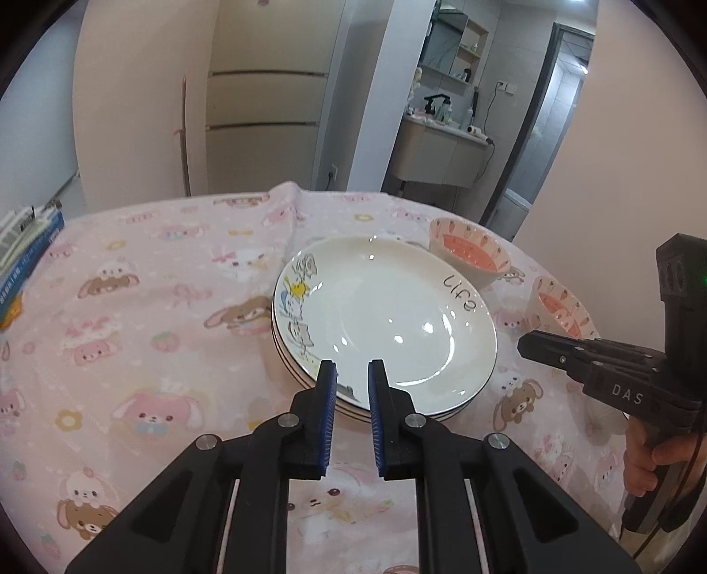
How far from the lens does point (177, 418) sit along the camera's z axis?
0.529 ft

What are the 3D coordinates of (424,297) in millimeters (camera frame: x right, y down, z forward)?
(77, 0, 287)

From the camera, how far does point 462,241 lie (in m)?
0.384

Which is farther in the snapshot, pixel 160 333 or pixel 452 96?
pixel 452 96

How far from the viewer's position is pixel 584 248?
0.472m

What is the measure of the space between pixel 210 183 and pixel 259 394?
3.866 feet

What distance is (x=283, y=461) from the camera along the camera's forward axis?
6.3cm

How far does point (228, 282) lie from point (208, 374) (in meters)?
0.114

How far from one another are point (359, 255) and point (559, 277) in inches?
23.07

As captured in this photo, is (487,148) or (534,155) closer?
(487,148)

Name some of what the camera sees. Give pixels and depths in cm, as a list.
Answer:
- table (133, 309): 21.7 cm

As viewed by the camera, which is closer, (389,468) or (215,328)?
(389,468)

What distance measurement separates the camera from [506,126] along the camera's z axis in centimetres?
153.2

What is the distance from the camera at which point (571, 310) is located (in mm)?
312

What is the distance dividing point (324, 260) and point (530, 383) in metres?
0.272

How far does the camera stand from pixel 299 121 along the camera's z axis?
1006 mm

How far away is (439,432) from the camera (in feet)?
0.235

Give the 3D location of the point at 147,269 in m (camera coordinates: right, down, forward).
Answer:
(-0.251, -0.035, 0.260)
